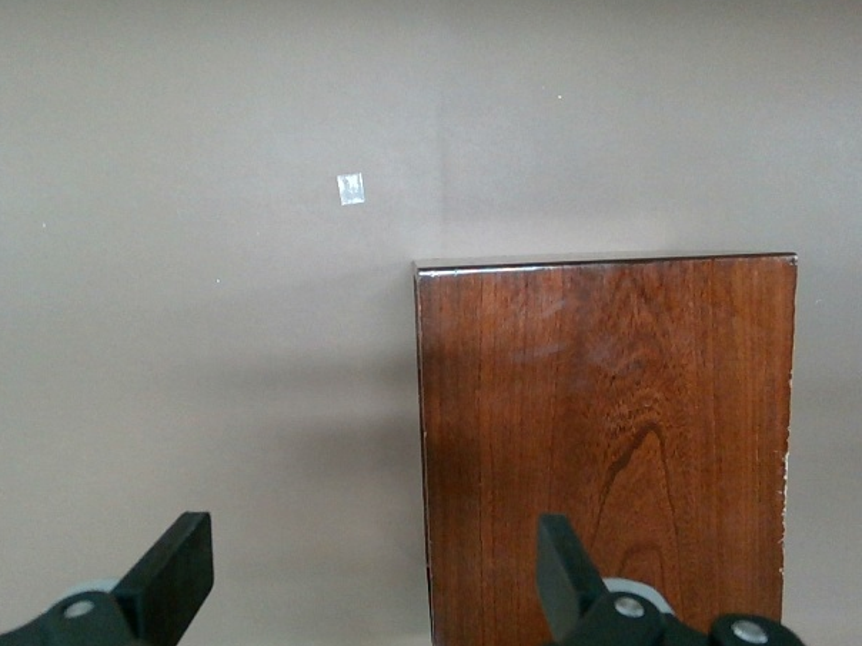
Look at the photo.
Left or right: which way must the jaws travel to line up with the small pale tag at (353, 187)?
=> left
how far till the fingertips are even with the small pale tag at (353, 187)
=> 0.413 metres
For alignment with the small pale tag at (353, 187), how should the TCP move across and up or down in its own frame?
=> 0.048 metres to the left, 0.160 metres up
